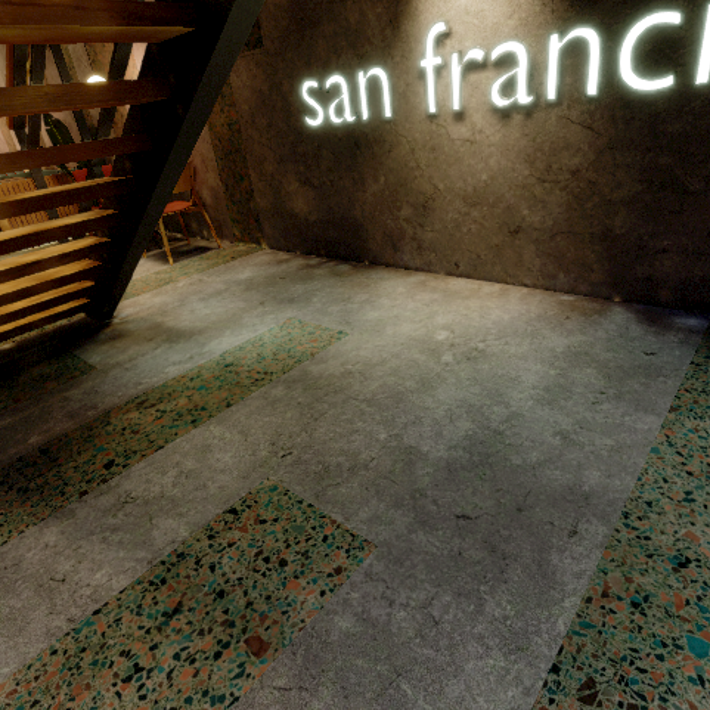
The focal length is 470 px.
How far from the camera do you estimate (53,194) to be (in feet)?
6.04

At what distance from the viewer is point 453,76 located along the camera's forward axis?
102 inches

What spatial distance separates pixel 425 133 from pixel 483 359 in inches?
61.3

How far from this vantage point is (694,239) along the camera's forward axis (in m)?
2.21

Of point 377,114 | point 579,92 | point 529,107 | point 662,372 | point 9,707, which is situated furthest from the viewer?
point 377,114

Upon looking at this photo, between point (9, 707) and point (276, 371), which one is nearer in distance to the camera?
point (9, 707)

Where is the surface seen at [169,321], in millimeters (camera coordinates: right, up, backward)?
(-1238, 235, -3141)

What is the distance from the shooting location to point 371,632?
117 cm

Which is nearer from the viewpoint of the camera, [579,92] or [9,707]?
[9,707]

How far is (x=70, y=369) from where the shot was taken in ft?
8.76

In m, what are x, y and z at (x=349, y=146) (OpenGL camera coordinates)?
(-0.04, 1.50, -3.31)

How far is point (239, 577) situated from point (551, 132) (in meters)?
2.47

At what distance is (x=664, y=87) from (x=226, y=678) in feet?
8.80

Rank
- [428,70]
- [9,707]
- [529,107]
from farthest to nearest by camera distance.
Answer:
[428,70] > [529,107] > [9,707]

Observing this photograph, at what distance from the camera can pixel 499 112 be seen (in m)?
2.53

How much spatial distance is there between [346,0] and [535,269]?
203 centimetres

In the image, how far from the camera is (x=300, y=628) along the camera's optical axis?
1.21 metres

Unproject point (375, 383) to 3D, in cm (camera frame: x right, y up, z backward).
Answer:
(9, -12, -215)

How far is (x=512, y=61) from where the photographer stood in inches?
93.4

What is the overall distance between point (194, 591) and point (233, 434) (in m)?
0.69

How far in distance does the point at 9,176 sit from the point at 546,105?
27.6 ft

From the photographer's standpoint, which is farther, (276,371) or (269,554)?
(276,371)

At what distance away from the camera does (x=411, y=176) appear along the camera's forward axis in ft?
10.1
